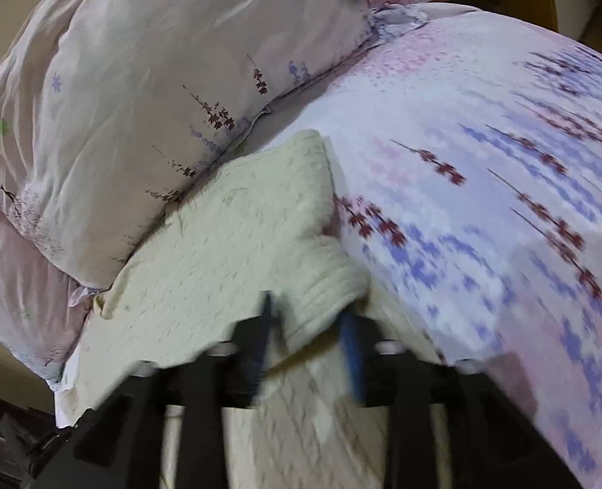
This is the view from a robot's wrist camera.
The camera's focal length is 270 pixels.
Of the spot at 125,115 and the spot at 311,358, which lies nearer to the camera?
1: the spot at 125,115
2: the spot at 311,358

2: the spot at 311,358

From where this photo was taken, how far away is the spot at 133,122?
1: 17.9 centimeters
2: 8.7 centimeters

1: 17.9 centimeters

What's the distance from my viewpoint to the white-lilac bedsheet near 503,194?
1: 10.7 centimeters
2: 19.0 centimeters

1: 10.7 centimeters

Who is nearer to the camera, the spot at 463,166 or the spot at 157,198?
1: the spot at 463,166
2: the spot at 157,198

1: the spot at 463,166

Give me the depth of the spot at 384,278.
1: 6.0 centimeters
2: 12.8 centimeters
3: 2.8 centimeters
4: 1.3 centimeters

2: 12.8 centimeters

